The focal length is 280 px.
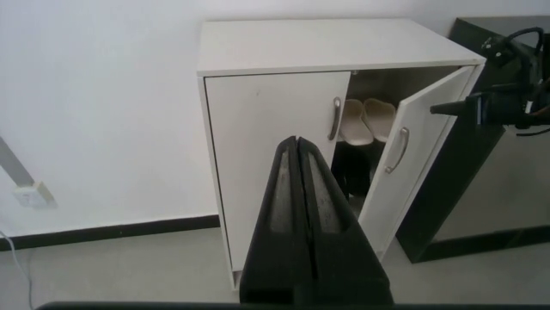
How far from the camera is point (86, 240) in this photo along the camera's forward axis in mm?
1024

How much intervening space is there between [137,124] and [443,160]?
0.87m

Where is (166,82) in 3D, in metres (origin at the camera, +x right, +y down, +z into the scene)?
(-0.270, -0.193, 0.709)

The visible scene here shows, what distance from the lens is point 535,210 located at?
37.19 inches

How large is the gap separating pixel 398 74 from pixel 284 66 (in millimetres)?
451

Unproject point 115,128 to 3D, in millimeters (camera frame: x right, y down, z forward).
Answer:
(-432, -82, 767)

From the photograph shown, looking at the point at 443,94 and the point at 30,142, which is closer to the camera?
the point at 443,94

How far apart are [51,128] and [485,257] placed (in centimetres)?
151.5

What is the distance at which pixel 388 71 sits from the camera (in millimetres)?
794

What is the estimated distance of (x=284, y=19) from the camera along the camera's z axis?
2.152 ft

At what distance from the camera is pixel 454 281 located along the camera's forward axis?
1002 mm

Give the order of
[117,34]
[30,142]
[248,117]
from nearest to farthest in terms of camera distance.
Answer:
1. [248,117]
2. [117,34]
3. [30,142]

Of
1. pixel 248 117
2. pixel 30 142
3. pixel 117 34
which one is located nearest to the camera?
pixel 248 117

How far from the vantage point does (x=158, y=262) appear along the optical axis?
993mm

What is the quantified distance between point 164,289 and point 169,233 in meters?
0.21

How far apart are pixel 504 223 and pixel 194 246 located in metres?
1.10

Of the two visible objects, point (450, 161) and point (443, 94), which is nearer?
point (443, 94)

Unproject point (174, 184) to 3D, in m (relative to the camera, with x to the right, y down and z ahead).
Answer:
(-0.329, 0.086, 0.932)

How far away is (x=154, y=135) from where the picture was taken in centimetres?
80.0

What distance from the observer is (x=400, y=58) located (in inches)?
18.93

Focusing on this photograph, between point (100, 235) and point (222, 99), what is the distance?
0.87m

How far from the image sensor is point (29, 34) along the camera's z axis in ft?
1.96

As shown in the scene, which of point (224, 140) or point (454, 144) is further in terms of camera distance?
point (454, 144)
